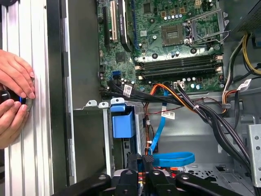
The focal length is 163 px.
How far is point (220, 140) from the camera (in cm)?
20.5
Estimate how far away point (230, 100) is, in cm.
27.2
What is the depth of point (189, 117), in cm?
32.7
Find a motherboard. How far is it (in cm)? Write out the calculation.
Location: (171, 40)
Endpoints: (99, 46), (222, 46)
Span in pixels = 222 - 99 = 123 px
Actual span ≈ 24.9 cm
Depth = focal length * actual span / span in pixels = 163 * 24.9 / 123 = 33.0 cm
